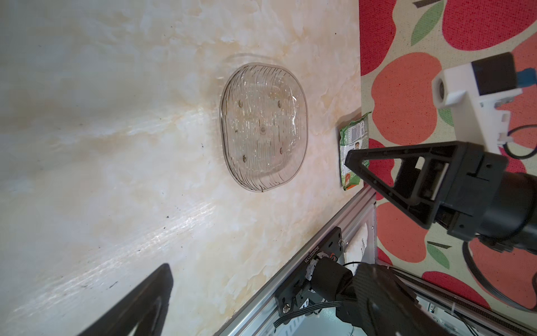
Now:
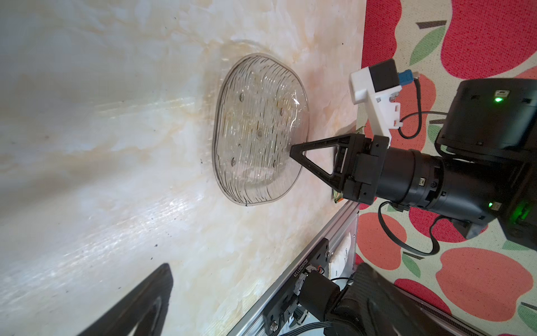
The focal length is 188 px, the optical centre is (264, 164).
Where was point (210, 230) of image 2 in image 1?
[215, 208]
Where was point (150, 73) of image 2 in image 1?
[154, 72]
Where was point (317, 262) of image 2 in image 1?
[329, 250]
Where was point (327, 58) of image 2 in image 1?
[319, 49]
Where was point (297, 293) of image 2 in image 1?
[309, 278]
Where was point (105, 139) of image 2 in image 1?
[122, 126]
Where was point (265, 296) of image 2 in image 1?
[275, 279]
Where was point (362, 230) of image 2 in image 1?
[381, 221]
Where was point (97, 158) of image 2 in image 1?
[117, 140]
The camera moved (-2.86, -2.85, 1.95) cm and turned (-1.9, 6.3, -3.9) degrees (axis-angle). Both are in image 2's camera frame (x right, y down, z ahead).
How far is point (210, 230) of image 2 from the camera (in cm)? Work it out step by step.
In image 1: (215, 208)
Lens distortion: small
With the camera's turn undone = (215, 208) rotated by (1.9, -6.3, 3.9) degrees = (190, 199)
Shift in y = 199 - 230 = -31 px
Pixels from centre = 199 - 164 = 35 px
Depth = (focal length × move down - pixels from centre × move ahead) / shift = (188 × (-2.85) - 35 × 1.95) / (-31) = (-535.8 - 68.25) / (-31) = -604.05 / (-31) = 19.5 cm
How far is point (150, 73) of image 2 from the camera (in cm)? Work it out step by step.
In image 1: (154, 72)
Lens distortion: small, but non-square pixels can throw off triangulation
Depth ≈ 13.4 cm
